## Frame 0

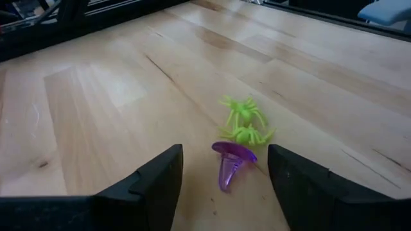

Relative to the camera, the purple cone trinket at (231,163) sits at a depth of 10.9 centimetres.
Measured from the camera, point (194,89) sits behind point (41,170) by 4.1 centimetres.
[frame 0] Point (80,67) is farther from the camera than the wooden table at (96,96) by 4.0 centimetres.
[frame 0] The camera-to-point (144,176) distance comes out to 7.0 centimetres.
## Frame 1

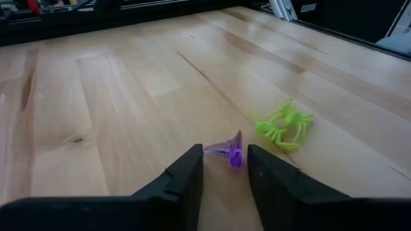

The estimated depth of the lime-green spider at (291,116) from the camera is 12.7 centimetres.
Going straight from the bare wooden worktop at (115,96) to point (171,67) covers 5.8 centimetres.
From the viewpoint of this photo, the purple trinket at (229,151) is 11.5 centimetres away.
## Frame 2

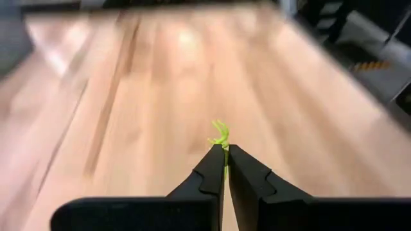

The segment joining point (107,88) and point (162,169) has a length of 15.7 centimetres.
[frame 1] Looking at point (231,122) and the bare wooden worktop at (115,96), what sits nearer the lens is point (231,122).
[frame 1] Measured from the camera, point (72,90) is 16.5 centimetres away.
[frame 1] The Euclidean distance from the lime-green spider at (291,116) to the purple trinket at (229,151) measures 4.6 centimetres.
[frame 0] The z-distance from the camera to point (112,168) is 11.7 centimetres.
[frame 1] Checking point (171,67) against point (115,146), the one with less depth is point (115,146).
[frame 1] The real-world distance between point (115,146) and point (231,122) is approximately 7.1 centimetres.
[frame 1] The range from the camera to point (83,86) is 17.0 centimetres.
